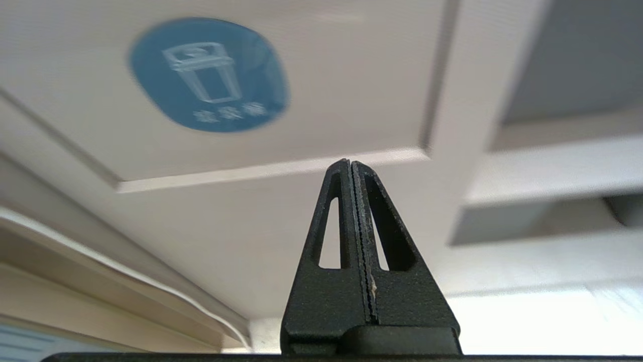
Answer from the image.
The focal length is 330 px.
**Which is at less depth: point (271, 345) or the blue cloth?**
No blue cloth in view.

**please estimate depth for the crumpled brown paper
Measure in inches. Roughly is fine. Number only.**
Not in this picture.

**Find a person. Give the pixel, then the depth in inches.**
Can't see any person.

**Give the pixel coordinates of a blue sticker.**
(208, 75)

